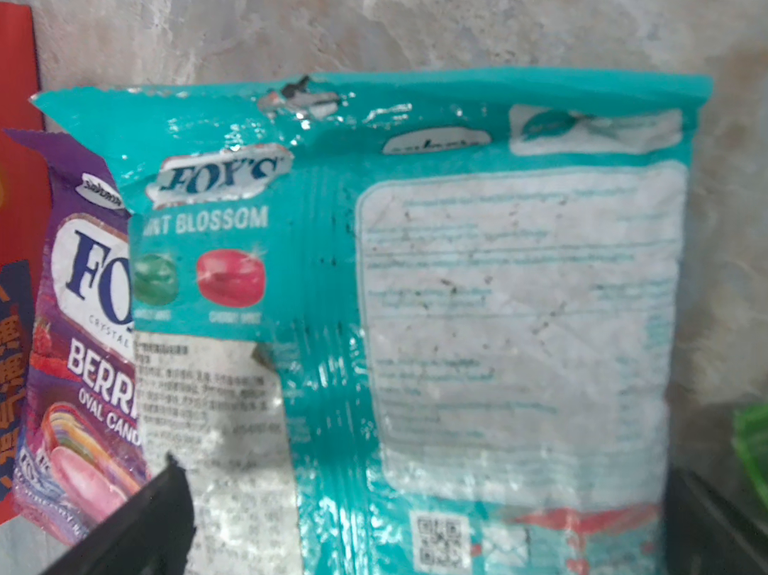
If every pixel's y is replaced by the image height minus y, which side of the purple packet @ (82,466) does the teal packet @ (408,245) land on, left or right?
A: right
B: left

A: right

If the purple packet @ (82,466) were nudged slightly to the right from the camera's view, would the purple packet @ (82,466) and the teal packet @ (408,245) end up closer together or further apart?
A: closer together
B: further apart

A: closer together

